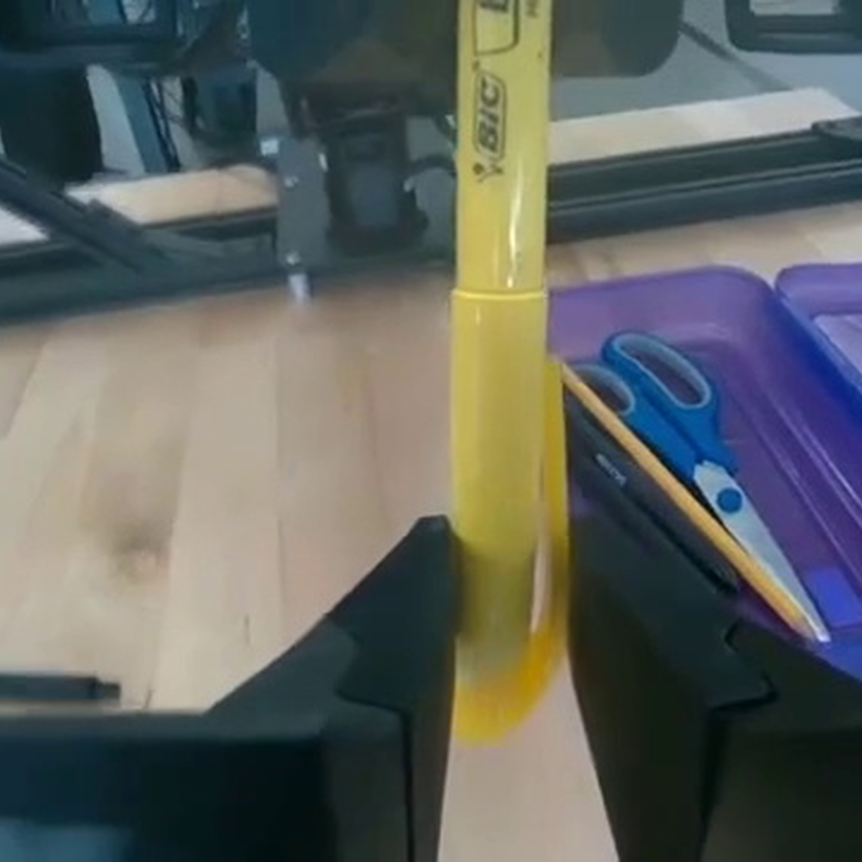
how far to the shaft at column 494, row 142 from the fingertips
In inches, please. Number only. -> 2.2
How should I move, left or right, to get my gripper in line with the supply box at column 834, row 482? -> right
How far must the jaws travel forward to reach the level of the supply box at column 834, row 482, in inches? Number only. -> 8.3
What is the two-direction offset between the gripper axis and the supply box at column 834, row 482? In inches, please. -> right: 6.2, down: 3.2
